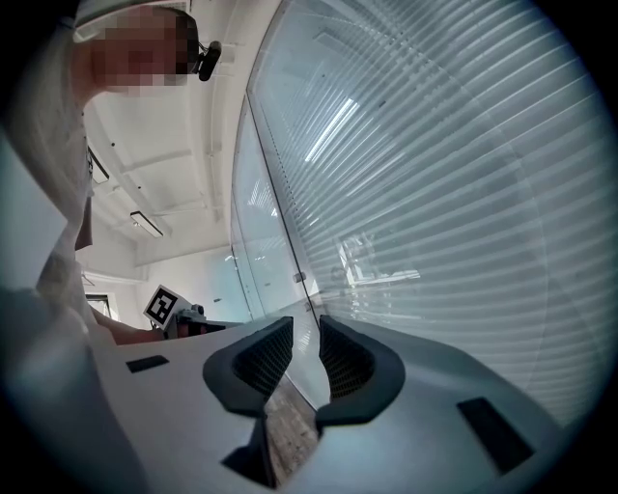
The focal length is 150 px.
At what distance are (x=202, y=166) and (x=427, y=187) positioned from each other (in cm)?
312.8

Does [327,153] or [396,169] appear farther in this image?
[327,153]

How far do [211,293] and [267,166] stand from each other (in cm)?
435.3

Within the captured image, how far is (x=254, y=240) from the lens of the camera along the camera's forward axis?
3.466 feet

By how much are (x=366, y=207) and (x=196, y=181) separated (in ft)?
11.517

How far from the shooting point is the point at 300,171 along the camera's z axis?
16.72 inches

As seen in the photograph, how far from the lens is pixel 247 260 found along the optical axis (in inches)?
59.16

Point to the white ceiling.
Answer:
(183, 145)

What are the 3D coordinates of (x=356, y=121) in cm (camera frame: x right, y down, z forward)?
(9.8, -24.4, 22.5)

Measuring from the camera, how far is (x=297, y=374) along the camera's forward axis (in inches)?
39.19

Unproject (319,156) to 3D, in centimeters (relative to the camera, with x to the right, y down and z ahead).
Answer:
(3.2, -23.1, 34.2)

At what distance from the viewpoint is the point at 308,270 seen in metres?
0.495

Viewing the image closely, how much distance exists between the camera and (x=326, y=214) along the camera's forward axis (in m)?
0.372

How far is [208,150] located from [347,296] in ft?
9.750

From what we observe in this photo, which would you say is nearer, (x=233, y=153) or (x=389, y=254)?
(x=389, y=254)

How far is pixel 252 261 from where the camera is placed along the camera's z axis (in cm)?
131.9

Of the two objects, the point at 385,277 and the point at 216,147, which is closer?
the point at 385,277

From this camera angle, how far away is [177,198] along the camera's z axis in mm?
2626
